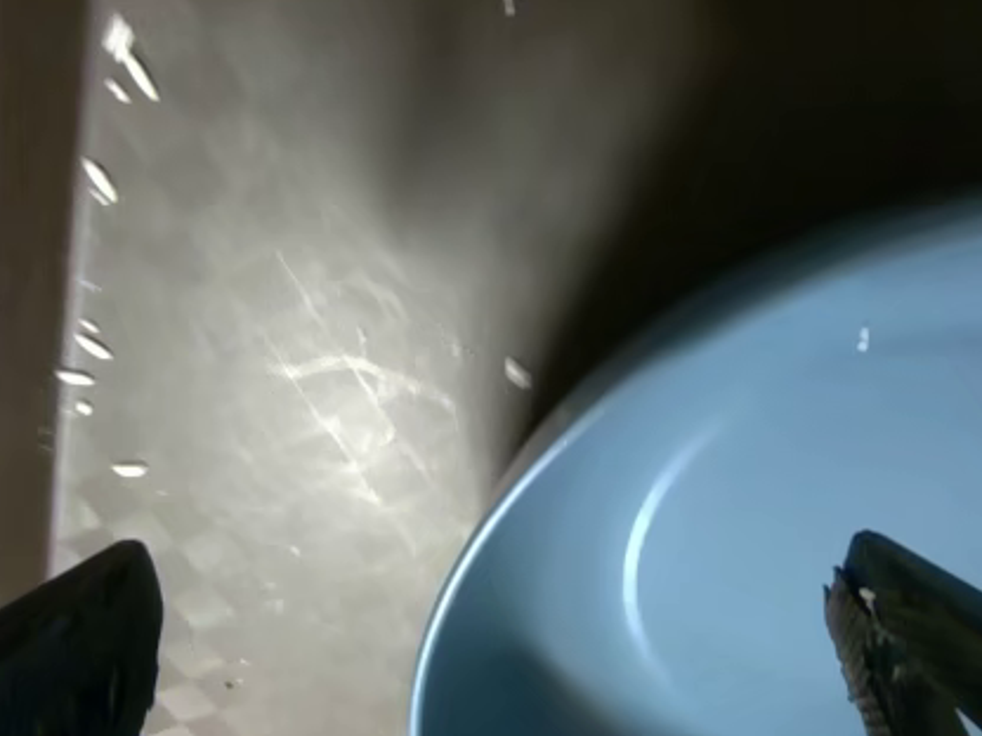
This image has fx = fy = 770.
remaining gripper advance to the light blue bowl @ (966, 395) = 58 mm.
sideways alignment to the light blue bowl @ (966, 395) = 94 mm to the right.
